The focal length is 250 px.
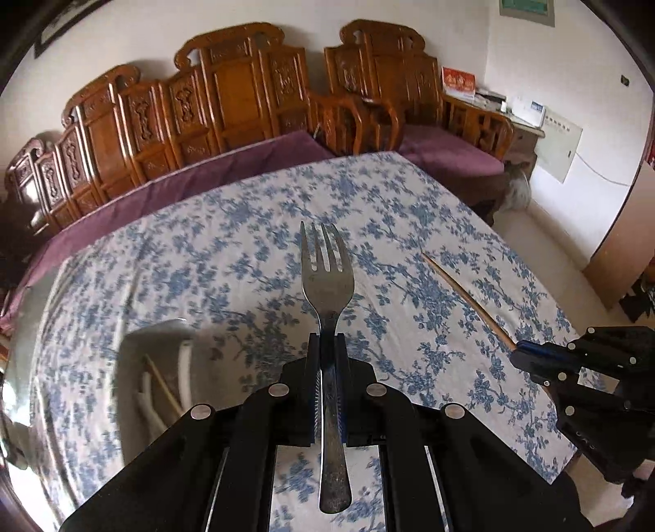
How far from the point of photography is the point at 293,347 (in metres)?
0.298

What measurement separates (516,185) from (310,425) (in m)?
1.818

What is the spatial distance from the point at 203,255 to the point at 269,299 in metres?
0.168

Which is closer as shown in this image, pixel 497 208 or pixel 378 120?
pixel 378 120

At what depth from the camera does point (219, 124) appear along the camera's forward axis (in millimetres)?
936

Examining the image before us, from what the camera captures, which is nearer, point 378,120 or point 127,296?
point 127,296

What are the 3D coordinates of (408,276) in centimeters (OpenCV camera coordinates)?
(12.0, -0.3, 36.1)

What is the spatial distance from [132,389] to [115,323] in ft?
0.534

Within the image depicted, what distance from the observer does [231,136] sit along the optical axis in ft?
3.243

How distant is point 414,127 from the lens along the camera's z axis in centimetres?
113.9

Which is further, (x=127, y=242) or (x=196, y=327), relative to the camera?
(x=127, y=242)

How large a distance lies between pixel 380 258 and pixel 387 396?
32.4cm

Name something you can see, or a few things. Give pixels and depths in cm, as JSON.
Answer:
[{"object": "tray", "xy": [135, 348], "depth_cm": 25.7}, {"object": "steel fork", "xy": [326, 278], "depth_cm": 14.6}]

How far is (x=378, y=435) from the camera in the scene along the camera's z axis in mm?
64

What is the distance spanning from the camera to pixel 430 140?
97.3 cm

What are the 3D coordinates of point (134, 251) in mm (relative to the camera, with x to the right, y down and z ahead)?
(-422, -59, 431)

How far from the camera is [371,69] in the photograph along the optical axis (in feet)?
3.169

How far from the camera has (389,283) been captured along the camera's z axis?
13.94 inches
